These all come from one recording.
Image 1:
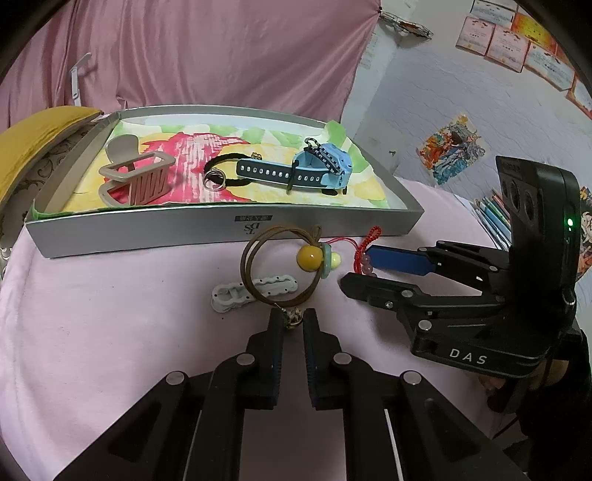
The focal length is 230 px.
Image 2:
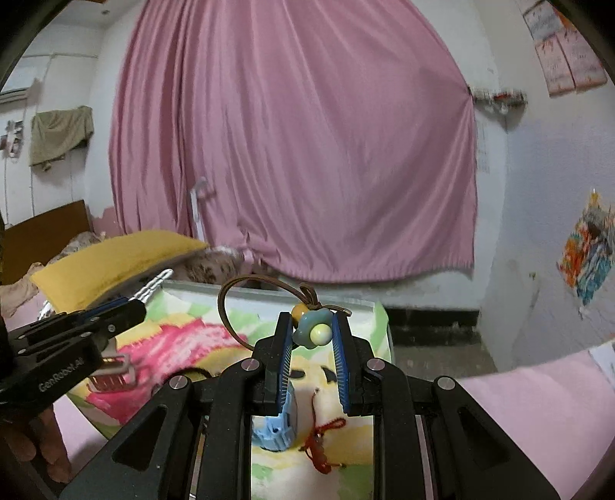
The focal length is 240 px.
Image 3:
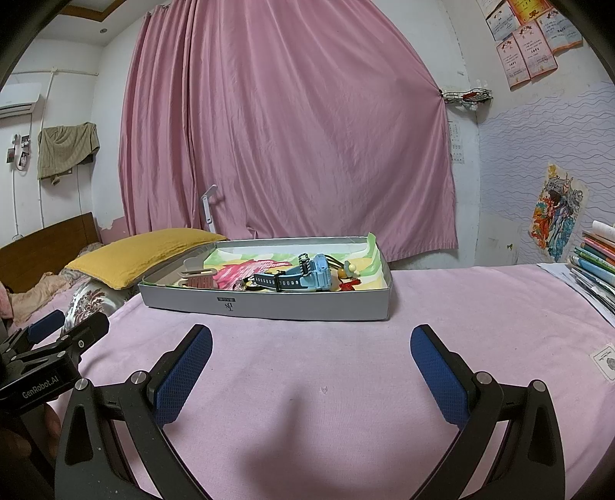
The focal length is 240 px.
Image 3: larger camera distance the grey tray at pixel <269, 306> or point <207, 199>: point <207, 199>
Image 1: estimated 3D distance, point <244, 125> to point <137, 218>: 10 inches
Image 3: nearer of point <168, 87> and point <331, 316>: point <331, 316>
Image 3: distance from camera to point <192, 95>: 46 inches
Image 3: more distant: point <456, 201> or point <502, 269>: point <456, 201>
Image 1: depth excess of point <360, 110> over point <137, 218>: 44 inches
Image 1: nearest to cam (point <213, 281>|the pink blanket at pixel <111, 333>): the pink blanket at pixel <111, 333>
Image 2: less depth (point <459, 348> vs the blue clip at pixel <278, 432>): the blue clip at pixel <278, 432>
